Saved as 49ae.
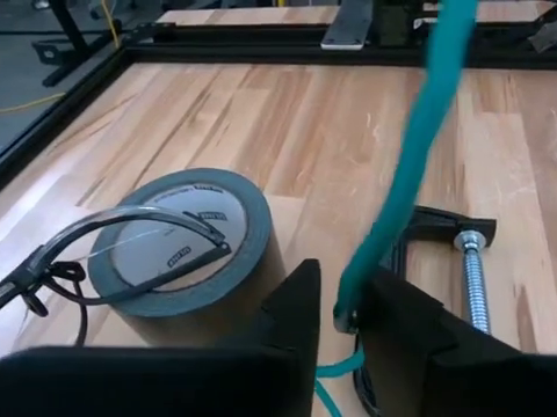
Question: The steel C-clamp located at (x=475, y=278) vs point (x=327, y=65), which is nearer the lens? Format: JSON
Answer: {"estimate": "steel C-clamp located at (x=475, y=278)"}

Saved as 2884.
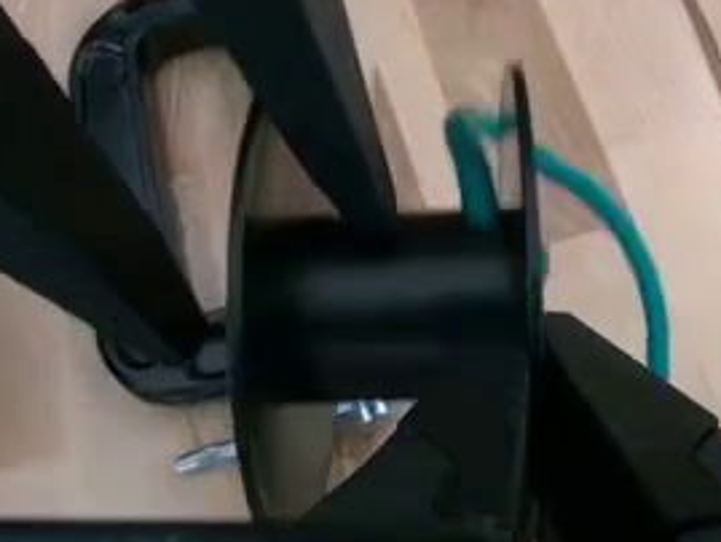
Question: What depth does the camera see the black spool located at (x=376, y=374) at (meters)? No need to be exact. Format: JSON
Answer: {"estimate_m": 0.11}

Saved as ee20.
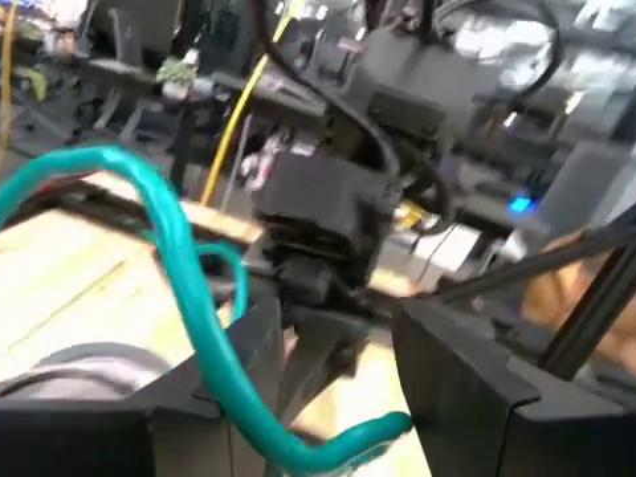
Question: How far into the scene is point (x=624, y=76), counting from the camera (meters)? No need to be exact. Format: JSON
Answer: {"estimate_m": 3.11}

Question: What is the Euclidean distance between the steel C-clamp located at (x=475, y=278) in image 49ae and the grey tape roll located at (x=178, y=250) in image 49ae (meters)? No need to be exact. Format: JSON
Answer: {"estimate_m": 0.18}

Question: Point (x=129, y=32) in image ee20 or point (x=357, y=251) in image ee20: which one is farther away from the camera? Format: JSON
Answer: {"estimate": "point (x=129, y=32) in image ee20"}

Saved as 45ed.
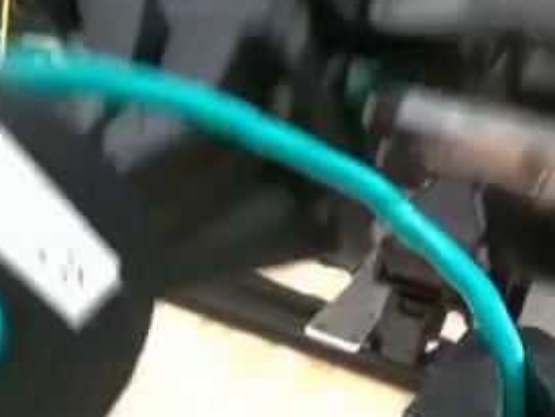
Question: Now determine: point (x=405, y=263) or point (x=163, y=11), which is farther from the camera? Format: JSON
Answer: {"estimate": "point (x=405, y=263)"}

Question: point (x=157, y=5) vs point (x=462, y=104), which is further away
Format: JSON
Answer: {"estimate": "point (x=157, y=5)"}

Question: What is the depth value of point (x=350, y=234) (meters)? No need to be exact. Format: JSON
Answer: {"estimate_m": 0.14}

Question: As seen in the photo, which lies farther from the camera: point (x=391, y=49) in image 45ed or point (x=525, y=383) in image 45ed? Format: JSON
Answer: {"estimate": "point (x=391, y=49) in image 45ed"}

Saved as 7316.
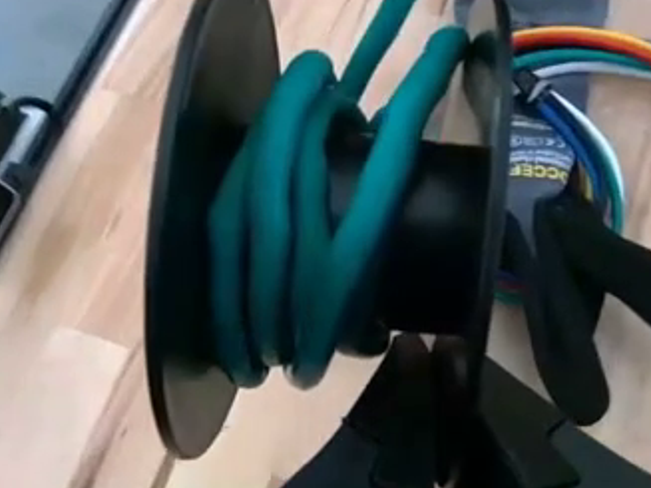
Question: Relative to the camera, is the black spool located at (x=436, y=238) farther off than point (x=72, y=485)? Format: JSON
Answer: {"estimate": false}

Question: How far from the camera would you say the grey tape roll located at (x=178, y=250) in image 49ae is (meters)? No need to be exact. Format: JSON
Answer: {"estimate_m": 0.21}

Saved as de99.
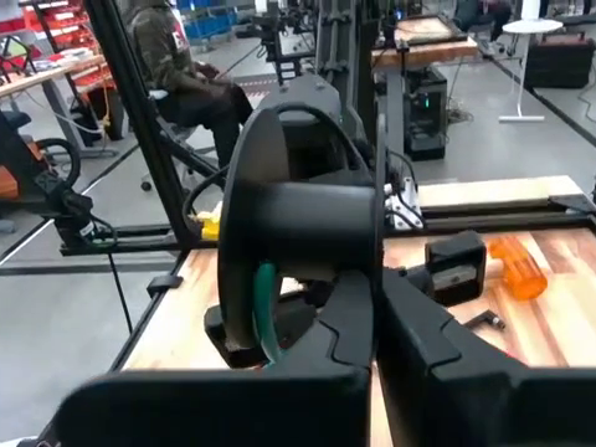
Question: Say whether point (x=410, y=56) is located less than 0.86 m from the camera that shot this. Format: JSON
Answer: {"estimate": false}

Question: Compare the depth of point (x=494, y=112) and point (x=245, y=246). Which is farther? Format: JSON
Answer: {"estimate": "point (x=494, y=112)"}

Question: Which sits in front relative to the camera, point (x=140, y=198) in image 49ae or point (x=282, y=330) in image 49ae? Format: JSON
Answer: {"estimate": "point (x=282, y=330) in image 49ae"}

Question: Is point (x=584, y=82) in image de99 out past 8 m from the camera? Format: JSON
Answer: {"estimate": false}

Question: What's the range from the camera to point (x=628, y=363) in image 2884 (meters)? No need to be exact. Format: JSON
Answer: {"estimate_m": 0.09}

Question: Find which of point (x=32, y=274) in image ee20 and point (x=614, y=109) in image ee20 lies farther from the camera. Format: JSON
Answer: {"estimate": "point (x=614, y=109) in image ee20"}

